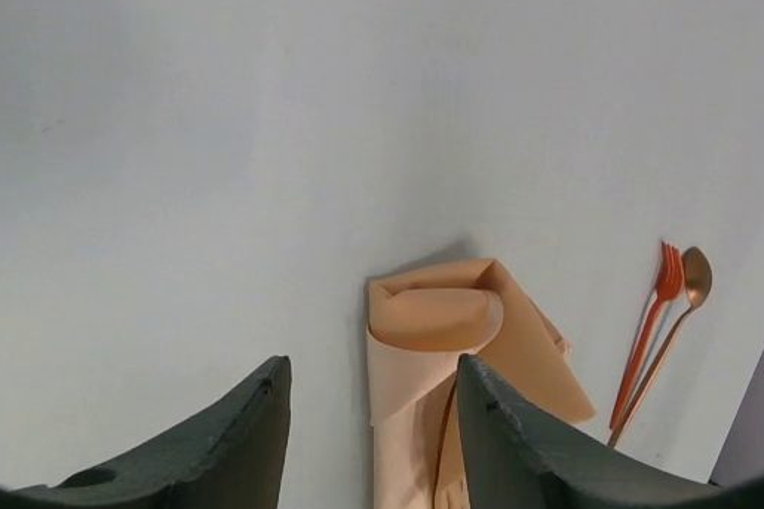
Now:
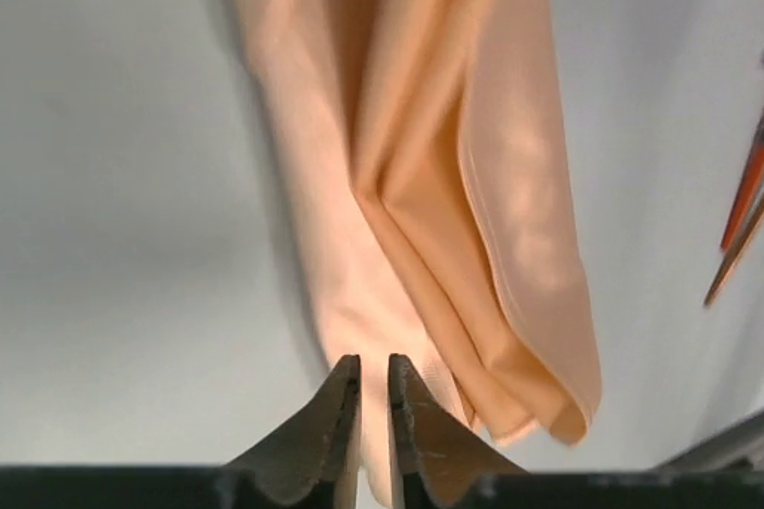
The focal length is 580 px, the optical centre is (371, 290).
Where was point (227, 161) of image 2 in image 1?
[342, 464]
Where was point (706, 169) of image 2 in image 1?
[593, 393]
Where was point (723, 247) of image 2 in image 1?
[611, 426]
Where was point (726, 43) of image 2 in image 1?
[598, 334]
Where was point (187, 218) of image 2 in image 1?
[322, 491]
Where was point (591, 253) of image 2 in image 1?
hidden
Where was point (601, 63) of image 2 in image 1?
hidden
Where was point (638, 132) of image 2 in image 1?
hidden
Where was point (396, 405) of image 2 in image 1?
on the gripper
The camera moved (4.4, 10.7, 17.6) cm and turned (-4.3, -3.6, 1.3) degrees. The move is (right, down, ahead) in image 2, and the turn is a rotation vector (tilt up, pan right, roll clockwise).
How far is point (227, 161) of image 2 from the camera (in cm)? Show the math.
Match in image 1: (342, 464)
Lens distortion: small
Corrected for the turn = (342, 464) rotated by (4.3, 3.6, -1.3) degrees = (382, 418)
Shift in y = 418 − 161 = 257 px
Pixels from centre = 418 − 290 = 128 px
Depth = (focal length × move down − pixels from centre × move ahead) / shift = (580 × 10.7 − 128 × 17.6) / 257 = (6206 − 2252.8) / 257 = 3953.2 / 257 = 15.4 cm
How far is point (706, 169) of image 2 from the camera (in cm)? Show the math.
Match in image 1: (593, 393)
Lens distortion: small
Corrected for the turn = (593, 393) rotated by (4.3, 3.6, -1.3) degrees = (635, 345)
Shift in y = 345 − 169 = 176 px
Pixels from centre = 345 − 290 = 55 px
Depth = (focal length × move down − pixels from centre × move ahead) / shift = (580 × 10.7 − 55 × 17.6) / 176 = (6206 − 968) / 176 = 5238 / 176 = 29.8 cm
